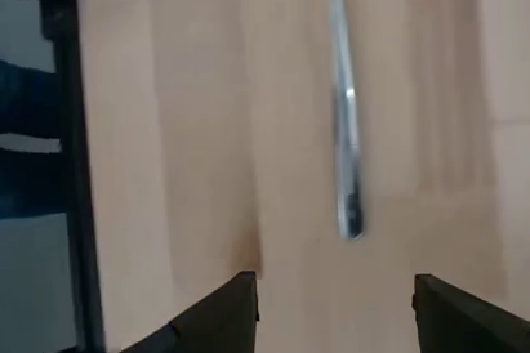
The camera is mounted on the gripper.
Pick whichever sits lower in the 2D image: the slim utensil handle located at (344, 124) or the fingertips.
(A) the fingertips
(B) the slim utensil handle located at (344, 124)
A
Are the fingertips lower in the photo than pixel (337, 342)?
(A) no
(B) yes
A
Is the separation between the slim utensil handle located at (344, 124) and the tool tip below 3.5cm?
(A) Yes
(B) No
B
